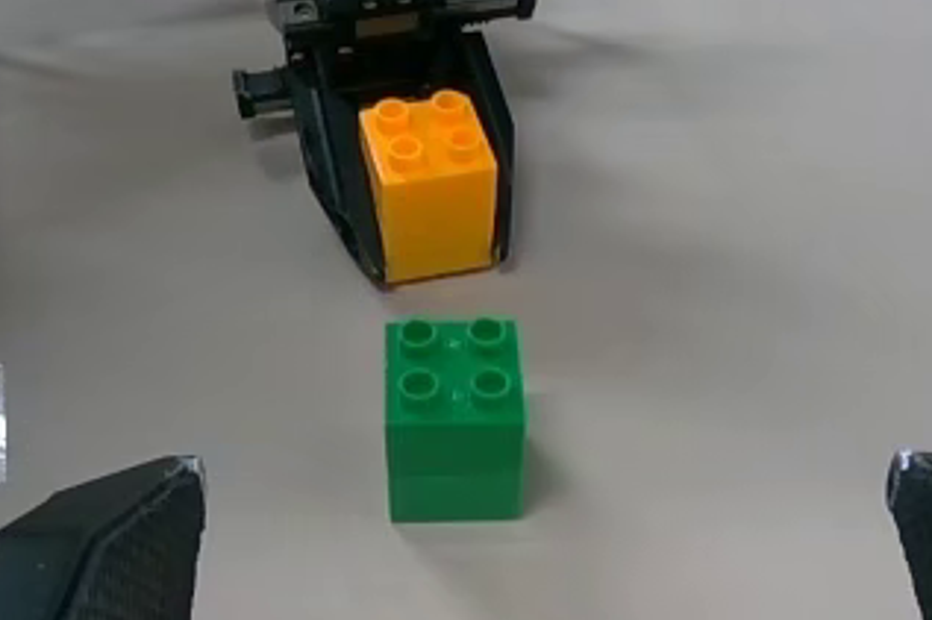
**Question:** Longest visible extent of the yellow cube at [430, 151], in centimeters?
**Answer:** roughly 4.4 cm

